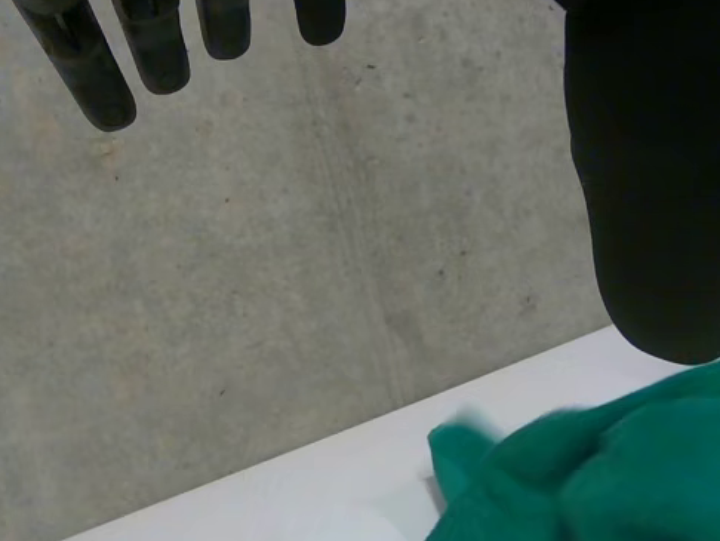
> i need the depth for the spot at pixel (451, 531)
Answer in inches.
17.7 in.
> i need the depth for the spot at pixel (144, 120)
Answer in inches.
24.8 in.
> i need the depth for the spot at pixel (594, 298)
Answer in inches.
32.7 in.
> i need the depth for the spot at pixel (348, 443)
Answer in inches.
27.5 in.
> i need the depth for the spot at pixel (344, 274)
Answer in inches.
28.3 in.
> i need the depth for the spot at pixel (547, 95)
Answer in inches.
30.5 in.
